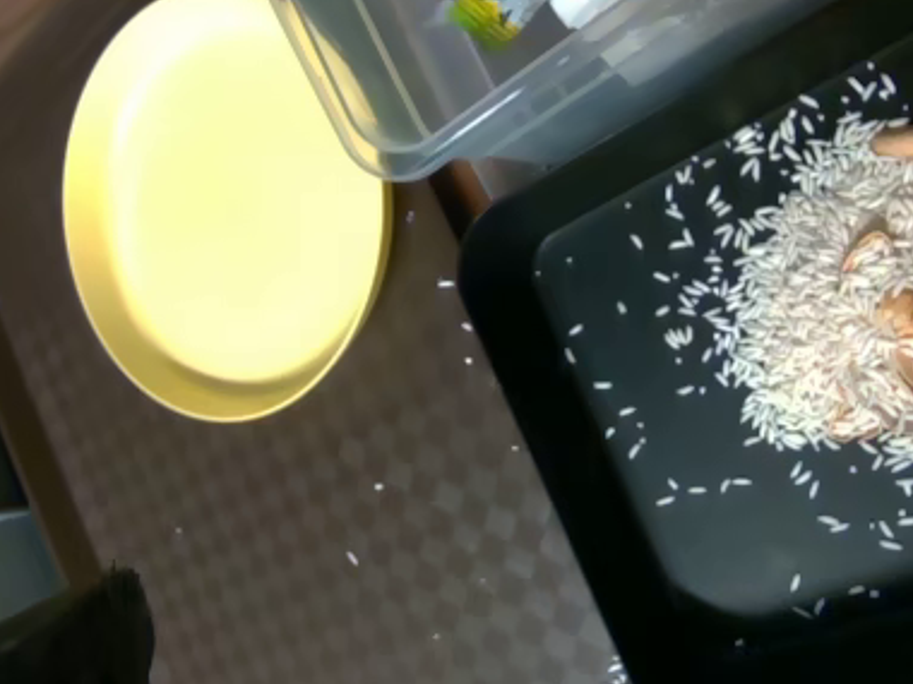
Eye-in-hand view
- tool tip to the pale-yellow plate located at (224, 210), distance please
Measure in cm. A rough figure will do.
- 31 cm.
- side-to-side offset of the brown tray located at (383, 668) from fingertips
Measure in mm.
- 63 mm left.
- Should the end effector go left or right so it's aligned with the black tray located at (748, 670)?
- Right.
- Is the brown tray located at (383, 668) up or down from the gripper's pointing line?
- Down.
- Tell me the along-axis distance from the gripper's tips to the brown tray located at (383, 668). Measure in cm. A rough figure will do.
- 18 cm.
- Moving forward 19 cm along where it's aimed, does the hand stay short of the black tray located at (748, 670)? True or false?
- False.
